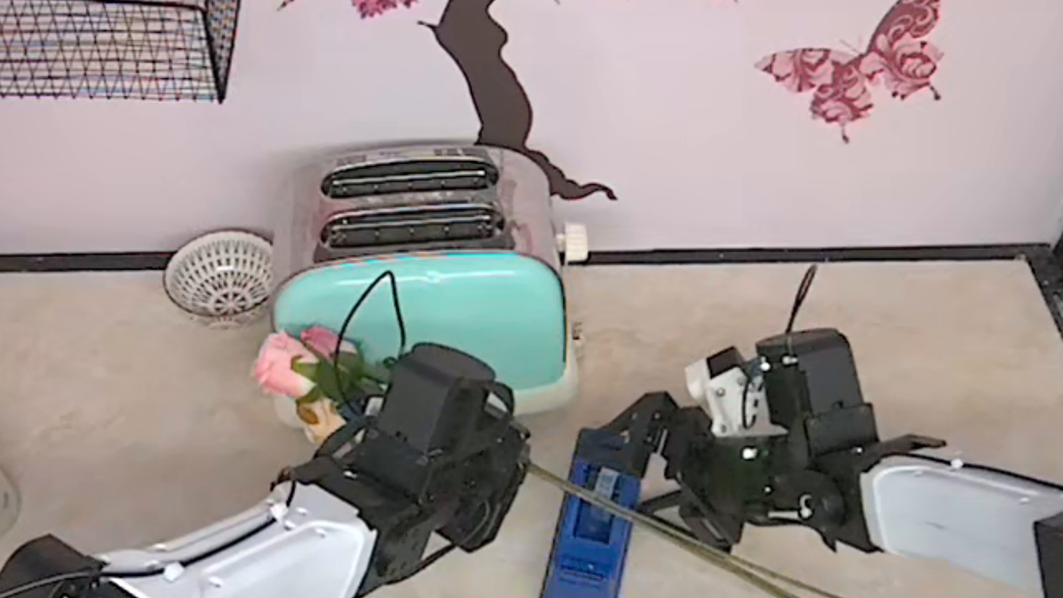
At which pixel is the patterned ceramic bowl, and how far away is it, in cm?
(219, 272), 119.2 cm
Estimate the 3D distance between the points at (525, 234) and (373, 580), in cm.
41.0
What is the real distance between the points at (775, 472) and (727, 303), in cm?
38.7
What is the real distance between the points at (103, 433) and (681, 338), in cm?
55.3
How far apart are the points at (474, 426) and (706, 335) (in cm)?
47.2
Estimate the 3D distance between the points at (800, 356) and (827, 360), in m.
0.018
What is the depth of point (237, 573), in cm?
57.7
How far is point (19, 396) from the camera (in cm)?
112.9
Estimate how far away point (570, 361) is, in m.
1.088
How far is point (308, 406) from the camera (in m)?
0.948
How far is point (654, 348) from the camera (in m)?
1.155
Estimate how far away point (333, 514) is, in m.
0.666
